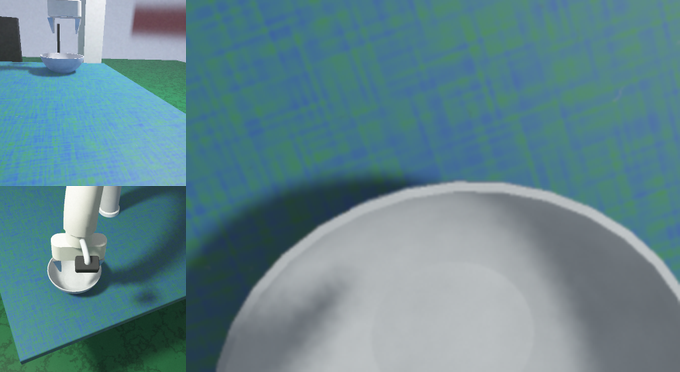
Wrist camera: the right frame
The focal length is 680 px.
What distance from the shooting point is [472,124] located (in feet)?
0.92

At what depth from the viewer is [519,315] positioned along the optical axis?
0.987ft

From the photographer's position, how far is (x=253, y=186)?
28.3cm

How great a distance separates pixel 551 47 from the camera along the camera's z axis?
0.894ft
